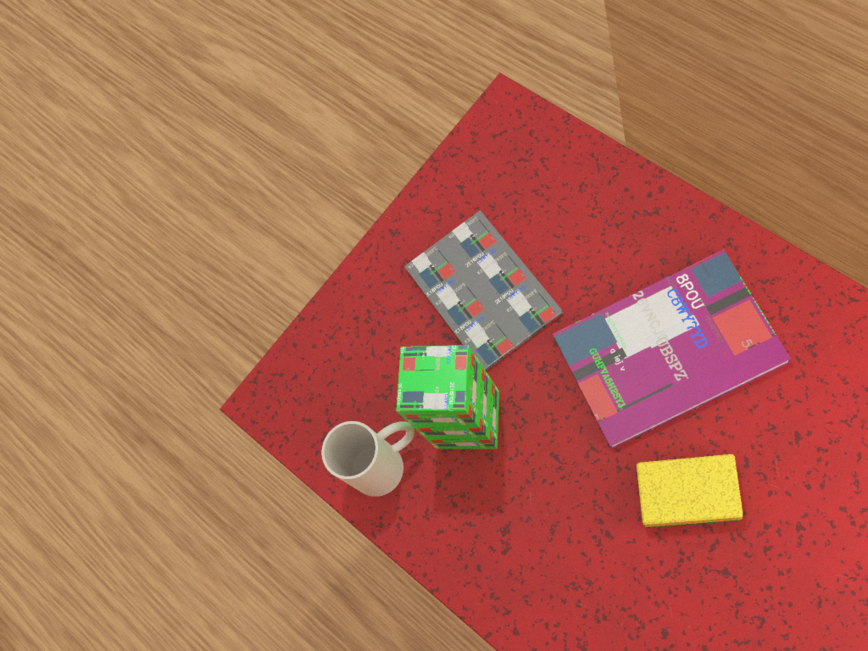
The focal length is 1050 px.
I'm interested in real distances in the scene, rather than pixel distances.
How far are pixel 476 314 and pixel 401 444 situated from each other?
18.8cm

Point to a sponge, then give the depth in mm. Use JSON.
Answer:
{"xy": [689, 491], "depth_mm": 1155}

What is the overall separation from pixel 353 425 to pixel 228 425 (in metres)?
0.97

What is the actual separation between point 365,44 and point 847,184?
1184mm

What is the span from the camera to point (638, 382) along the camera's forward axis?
122.2cm

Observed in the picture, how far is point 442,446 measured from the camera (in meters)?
1.25

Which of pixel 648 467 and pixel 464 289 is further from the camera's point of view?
pixel 464 289

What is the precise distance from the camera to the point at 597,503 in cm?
120.2

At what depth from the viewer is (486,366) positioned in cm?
127.8

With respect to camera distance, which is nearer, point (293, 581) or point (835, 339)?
point (835, 339)

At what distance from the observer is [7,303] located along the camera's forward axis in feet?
7.70

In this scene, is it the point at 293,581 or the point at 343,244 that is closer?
the point at 293,581

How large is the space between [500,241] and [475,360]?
9.28 inches

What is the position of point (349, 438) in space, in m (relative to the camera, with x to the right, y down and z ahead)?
(-0.099, 0.133, 1.238)

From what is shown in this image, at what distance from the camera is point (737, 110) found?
1572 mm

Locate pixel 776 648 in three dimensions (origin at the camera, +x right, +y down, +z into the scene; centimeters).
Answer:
(36.1, 34.0, 110.7)

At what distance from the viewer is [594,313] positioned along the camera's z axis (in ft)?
4.15

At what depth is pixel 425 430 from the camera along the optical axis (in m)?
1.18
